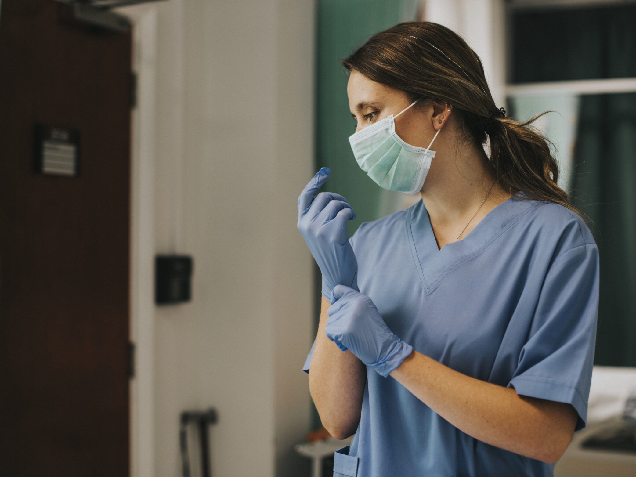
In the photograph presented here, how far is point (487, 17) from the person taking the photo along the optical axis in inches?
118

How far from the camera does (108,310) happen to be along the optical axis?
7.09 feet

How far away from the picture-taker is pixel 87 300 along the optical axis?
2.08 metres

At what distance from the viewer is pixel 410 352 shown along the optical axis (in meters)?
0.93

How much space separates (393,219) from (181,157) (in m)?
1.38

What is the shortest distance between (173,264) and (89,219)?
1.20 feet

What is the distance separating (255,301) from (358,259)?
4.12 ft

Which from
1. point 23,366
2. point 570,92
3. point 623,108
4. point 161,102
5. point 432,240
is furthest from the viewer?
point 623,108

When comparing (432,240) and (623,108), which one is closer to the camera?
(432,240)

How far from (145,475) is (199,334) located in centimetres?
56

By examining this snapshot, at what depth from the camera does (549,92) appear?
3.58m

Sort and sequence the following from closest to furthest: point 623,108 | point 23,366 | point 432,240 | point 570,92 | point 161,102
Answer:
1. point 432,240
2. point 23,366
3. point 161,102
4. point 570,92
5. point 623,108

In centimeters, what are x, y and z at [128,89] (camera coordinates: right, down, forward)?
(-68, -53, 223)

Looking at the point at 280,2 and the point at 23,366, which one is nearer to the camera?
the point at 23,366

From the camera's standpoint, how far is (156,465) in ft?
7.65

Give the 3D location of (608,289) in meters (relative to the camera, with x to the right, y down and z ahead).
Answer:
(2.01, 0.35, 4.30)

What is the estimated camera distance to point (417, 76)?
1043mm

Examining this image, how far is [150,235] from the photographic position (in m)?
2.30

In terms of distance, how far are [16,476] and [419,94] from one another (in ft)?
5.32

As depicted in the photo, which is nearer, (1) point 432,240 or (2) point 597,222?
(1) point 432,240

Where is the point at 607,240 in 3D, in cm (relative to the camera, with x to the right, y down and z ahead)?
(203, 2, 434)

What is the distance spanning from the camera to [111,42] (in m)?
2.15

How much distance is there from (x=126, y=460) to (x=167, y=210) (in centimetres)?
93
